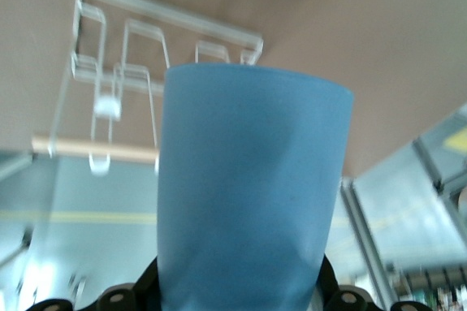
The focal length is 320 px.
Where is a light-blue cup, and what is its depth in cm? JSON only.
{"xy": [253, 145], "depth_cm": 9.0}
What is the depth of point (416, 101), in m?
0.66
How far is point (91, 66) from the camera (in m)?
0.42
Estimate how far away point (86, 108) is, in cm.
47.9
